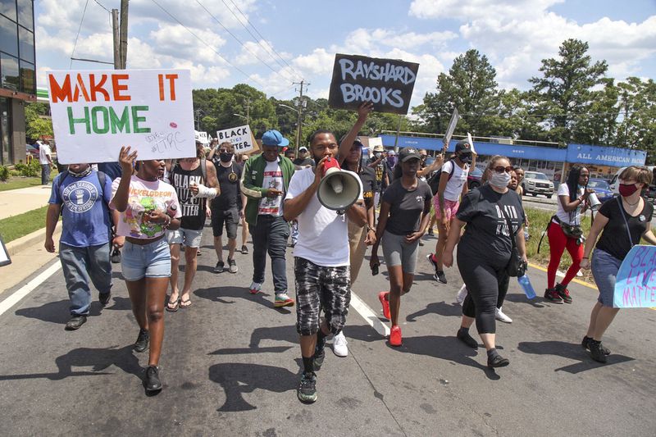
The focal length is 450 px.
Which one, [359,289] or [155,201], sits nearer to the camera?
[155,201]

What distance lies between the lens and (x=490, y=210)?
4035mm

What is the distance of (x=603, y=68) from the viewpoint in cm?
5666

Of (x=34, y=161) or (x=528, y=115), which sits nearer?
(x=34, y=161)

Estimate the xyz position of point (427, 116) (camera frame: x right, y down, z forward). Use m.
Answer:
(17.02, -17.51, 76.38)

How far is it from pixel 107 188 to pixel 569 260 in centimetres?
760

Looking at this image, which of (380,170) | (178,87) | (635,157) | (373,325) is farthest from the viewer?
(635,157)

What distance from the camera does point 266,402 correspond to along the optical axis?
321 centimetres

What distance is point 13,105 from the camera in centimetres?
2189

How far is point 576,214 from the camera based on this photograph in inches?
230

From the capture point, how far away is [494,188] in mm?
4145

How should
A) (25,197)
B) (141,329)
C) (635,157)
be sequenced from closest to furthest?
1. (141,329)
2. (25,197)
3. (635,157)

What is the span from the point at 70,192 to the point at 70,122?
1.39 m

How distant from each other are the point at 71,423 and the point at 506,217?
3.72m

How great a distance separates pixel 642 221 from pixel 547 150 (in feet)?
142

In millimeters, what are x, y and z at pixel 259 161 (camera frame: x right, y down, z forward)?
(-832, -687, 5430)

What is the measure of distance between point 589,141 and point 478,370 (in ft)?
190

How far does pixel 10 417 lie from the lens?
2900 mm

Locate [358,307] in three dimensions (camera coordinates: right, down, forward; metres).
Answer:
(0.37, 1.08, 5.39)

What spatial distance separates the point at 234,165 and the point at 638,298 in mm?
6147

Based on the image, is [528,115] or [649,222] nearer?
[649,222]

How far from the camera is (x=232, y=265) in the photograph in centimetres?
675

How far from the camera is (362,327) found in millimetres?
4773
